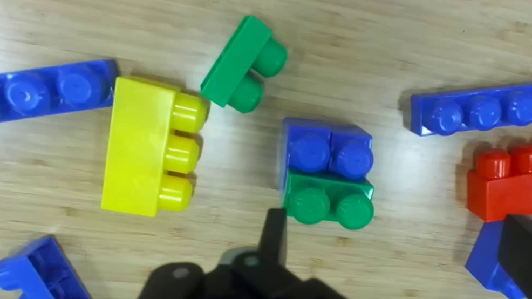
Next: overall length of the yellow brick @ x=156, y=111. -> About 98 mm
What's the straight distance from the yellow brick @ x=156, y=111 over to the long blue brick @ x=36, y=271? -> About 150 mm
So how far away from us is the long blue brick @ x=36, y=271 in this picture? -> About 289 mm
